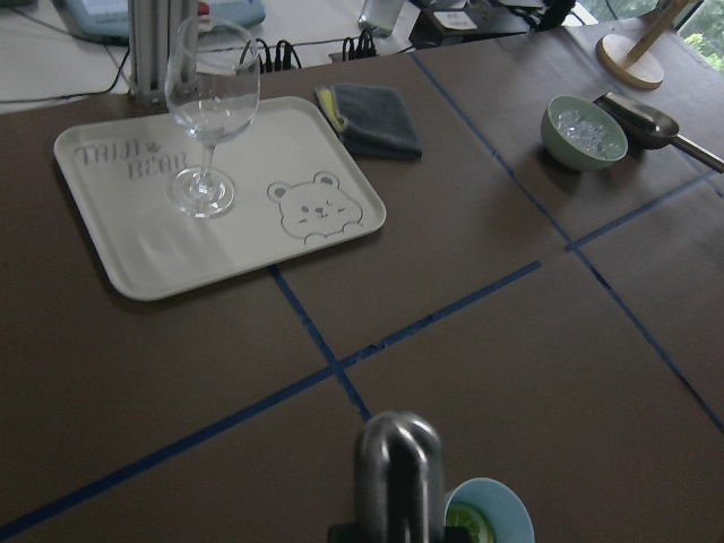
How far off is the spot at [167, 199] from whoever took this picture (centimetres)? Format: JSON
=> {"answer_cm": 54.8}
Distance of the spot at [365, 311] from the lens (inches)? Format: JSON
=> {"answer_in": 21.9}
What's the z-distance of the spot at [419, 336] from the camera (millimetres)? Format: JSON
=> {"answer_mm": 562}
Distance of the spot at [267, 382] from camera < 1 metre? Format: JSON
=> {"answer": true}
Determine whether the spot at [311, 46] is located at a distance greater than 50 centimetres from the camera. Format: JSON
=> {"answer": true}
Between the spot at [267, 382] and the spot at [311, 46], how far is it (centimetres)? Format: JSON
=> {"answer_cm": 67.5}
